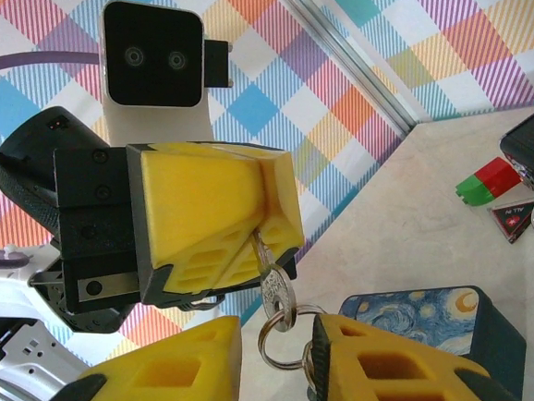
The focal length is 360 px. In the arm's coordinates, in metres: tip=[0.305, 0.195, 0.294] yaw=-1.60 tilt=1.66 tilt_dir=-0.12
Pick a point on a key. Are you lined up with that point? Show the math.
Key: at (274, 282)
Where the gripper would land if lowered straight down: (277, 334)
Error right in the picture ~ 0.009 m
Error up in the picture ~ 0.003 m
Picture right, in the arm's axes = (cos(yaw), sin(yaw)) = (cos(-1.60), sin(-1.60)) = (-0.029, -1.000)
Picture up, in the arm's axes = (-sin(yaw), cos(yaw)) = (1.000, -0.029)
Move = error right * picture right + error up * picture up = 0.009 * (-0.029, -1.000) + 0.003 * (1.000, -0.029) = (0.003, -0.009) m
New position = tip + move = (0.305, 0.195) + (0.003, -0.009) = (0.308, 0.186) m
Distance to move = sqrt(0.003**2 + (-0.009)**2) = 0.009 m
Lined up (within 0.02 m)? 0.009 < 0.02, so yes
